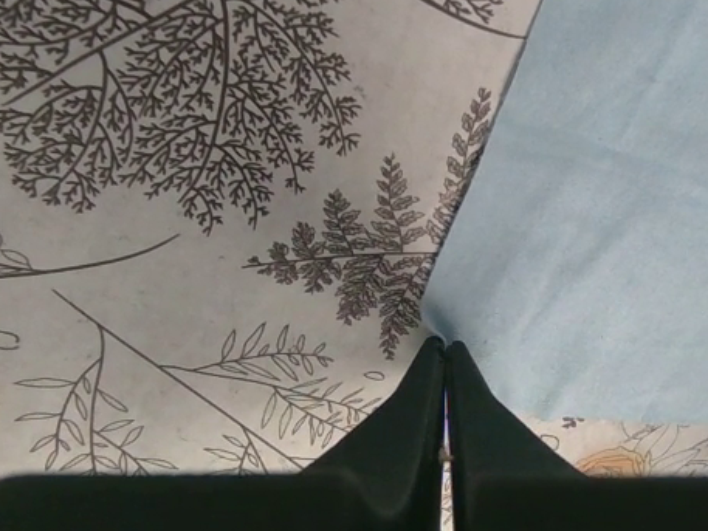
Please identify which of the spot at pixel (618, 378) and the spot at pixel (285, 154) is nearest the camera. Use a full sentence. Of the spot at pixel (618, 378) and the spot at pixel (285, 154), the shallower in depth is the spot at pixel (285, 154).
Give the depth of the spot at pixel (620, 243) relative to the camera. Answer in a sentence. The distance from the camera to the spot at pixel (620, 243) comes out to 14.7 cm.
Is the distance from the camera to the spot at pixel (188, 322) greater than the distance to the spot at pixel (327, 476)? Yes
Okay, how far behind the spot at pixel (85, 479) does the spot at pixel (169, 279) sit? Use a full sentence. The spot at pixel (169, 279) is farther from the camera than the spot at pixel (85, 479) by 8.9 cm.
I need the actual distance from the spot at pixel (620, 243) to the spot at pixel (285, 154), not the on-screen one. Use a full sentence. The segment joining the spot at pixel (620, 243) and the spot at pixel (285, 154) has a length of 8.0 cm.
